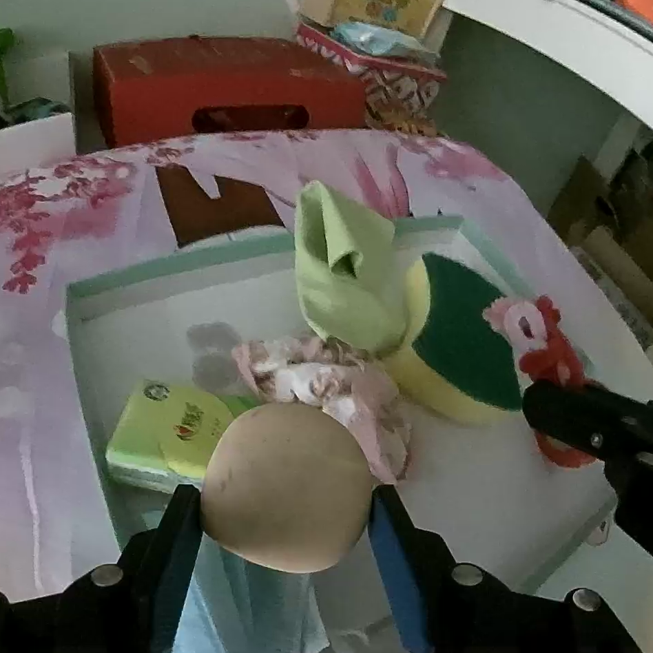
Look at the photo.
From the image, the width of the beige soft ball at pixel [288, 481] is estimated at 0.046 meters.
